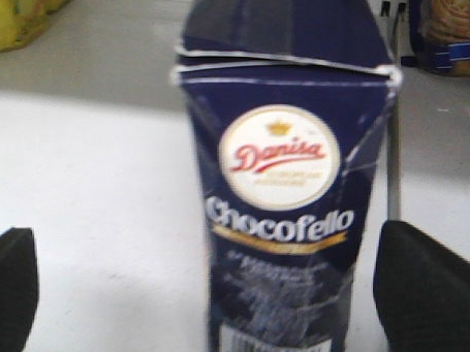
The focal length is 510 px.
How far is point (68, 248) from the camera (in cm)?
21.9
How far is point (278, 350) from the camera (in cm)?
14.0
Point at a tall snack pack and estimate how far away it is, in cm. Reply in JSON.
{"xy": [286, 73], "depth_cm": 9.6}
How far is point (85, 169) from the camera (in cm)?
26.1
